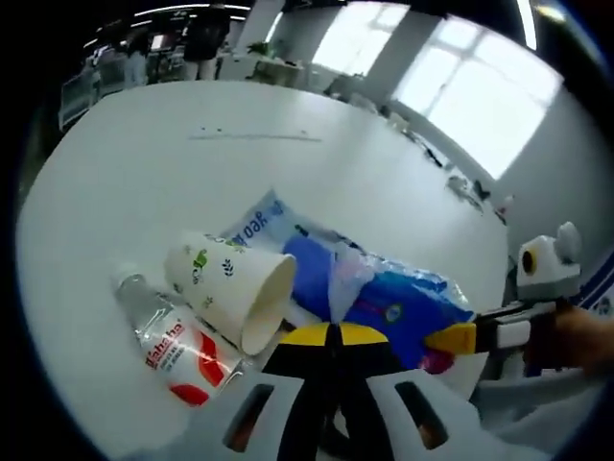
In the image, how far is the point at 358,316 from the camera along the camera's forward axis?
0.145m

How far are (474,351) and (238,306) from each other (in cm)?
18.2

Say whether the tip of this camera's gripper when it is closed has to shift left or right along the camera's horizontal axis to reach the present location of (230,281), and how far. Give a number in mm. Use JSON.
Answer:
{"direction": "left", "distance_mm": 49}

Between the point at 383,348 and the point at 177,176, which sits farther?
the point at 177,176

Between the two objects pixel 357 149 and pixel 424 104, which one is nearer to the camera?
pixel 357 149

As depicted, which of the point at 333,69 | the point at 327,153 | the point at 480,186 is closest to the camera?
the point at 327,153

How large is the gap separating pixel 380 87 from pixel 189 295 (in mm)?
2902

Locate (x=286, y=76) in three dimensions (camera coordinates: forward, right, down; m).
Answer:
(2.520, -0.677, -2.651)

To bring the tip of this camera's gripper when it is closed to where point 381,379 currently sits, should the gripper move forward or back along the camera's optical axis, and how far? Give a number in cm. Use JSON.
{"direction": "back", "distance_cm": 7.0}

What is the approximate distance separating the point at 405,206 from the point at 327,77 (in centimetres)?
364.3

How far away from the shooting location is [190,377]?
0.068m

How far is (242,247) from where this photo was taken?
124 mm

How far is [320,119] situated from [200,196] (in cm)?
50.7

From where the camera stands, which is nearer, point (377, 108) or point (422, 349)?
point (422, 349)

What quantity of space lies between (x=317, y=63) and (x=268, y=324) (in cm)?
443.6

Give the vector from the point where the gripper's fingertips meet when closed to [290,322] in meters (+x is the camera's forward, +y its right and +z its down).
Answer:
(0.030, -0.028, 0.019)

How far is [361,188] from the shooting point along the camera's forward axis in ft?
1.212

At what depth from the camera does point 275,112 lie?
1.562 feet

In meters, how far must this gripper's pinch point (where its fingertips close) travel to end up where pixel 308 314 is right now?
0.050

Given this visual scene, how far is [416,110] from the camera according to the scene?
202.4cm

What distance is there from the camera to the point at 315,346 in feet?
0.265

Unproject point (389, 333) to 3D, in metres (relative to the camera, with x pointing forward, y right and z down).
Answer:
(0.148, 0.051, 0.079)

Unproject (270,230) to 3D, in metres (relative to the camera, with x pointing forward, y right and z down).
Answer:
(0.204, -0.059, -0.008)

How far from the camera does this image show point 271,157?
12.42 inches

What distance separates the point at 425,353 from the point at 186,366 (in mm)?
178

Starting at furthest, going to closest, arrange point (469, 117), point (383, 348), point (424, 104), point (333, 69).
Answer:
point (333, 69), point (424, 104), point (469, 117), point (383, 348)

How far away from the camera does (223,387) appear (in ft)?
0.243
